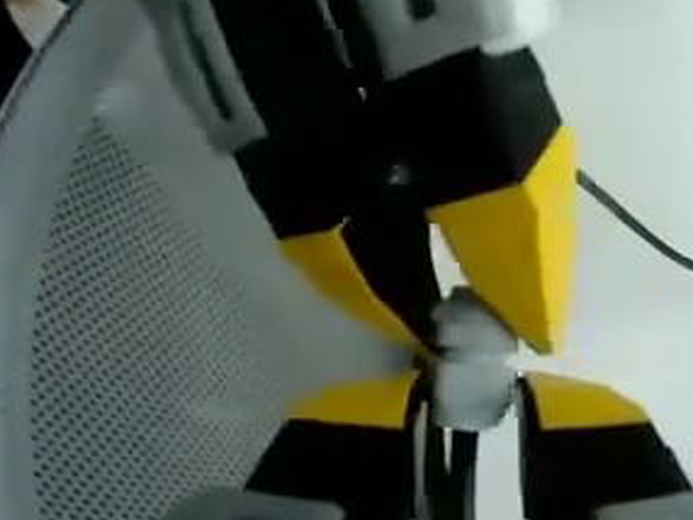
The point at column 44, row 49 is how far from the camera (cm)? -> 16.9 cm
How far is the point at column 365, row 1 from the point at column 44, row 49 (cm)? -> 16.6 cm
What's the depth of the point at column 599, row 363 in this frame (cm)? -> 28.7 cm
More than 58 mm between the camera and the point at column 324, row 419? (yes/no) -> yes
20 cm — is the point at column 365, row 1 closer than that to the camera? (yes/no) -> yes
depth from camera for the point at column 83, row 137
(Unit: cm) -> 19.0 cm
